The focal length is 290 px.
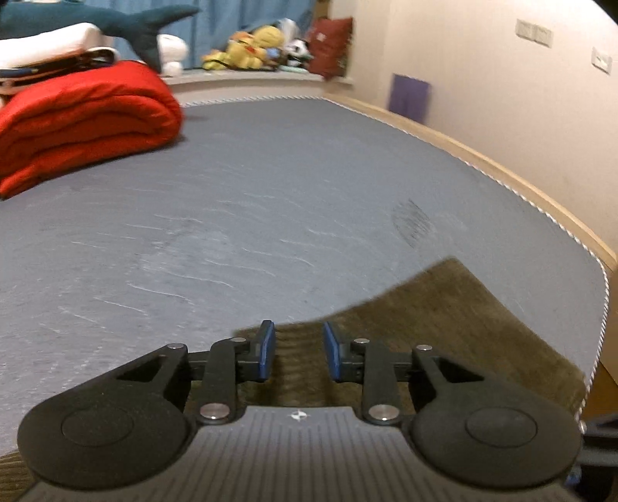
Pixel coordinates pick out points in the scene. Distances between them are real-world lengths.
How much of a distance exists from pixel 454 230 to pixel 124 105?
0.732m

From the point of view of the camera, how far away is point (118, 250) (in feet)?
1.068

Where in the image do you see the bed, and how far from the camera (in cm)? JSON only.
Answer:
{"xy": [270, 200], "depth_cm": 45.4}

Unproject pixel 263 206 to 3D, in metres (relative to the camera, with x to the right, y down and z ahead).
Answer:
(-0.060, -0.081, 0.437)

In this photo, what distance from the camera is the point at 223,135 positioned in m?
0.723

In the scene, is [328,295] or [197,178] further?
[197,178]

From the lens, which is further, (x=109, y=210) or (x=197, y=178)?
(x=197, y=178)

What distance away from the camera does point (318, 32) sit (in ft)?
3.901

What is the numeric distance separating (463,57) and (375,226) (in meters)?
1.229

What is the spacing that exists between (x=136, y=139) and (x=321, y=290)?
23.65 inches

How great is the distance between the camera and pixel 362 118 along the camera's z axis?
1056 mm

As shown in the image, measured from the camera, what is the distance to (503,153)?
0.973 meters

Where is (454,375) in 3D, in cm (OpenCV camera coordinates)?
(5.1, 3.9, 8.0)

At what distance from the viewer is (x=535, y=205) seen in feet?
1.961

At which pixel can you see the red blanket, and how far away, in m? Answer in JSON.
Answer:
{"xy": [85, 123], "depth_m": 0.463}

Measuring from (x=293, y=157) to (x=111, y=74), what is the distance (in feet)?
1.676

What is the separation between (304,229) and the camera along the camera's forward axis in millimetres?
399

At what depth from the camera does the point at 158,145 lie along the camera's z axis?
0.620 m

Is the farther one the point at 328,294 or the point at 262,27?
the point at 262,27
